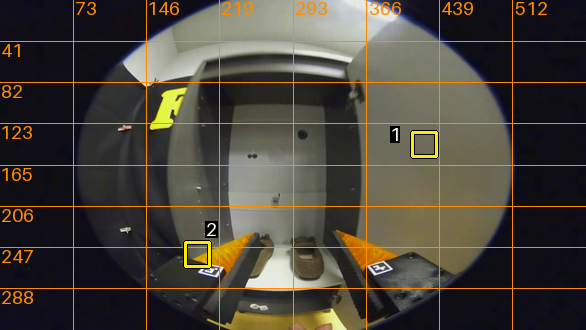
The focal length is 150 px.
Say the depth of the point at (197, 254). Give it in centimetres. About 20.6 cm
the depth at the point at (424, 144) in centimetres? About 12.3 cm
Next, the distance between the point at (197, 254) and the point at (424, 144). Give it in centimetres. About 42.4 cm
